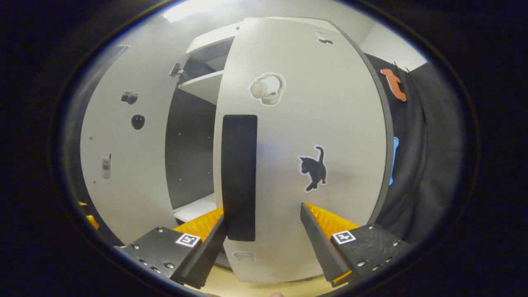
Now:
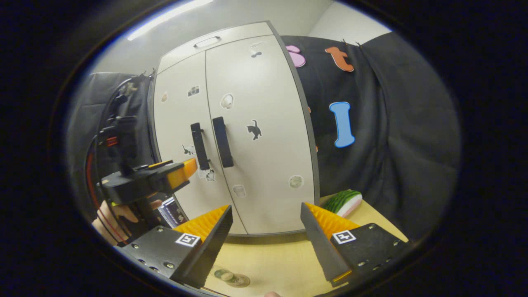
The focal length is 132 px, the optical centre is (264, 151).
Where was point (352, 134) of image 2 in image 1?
[393, 175]
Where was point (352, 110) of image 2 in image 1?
[399, 148]
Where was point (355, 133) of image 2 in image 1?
[395, 174]
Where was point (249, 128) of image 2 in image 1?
[305, 160]
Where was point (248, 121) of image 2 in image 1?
[308, 145]
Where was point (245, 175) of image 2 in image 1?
[263, 241]
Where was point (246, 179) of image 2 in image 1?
[262, 245]
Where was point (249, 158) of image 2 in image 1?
[284, 220]
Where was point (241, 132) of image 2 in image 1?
[286, 165]
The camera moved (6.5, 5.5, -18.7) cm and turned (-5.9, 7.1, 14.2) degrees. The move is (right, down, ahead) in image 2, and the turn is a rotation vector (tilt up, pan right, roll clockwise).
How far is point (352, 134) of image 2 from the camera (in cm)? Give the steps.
Same point in image 1: (393, 175)
Lens distortion: too large to triangulate
Depth by eye ~ 67.1 cm
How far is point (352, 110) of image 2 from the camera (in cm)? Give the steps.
Same point in image 1: (399, 148)
Lens distortion: too large to triangulate
Depth by eye ~ 64.1 cm
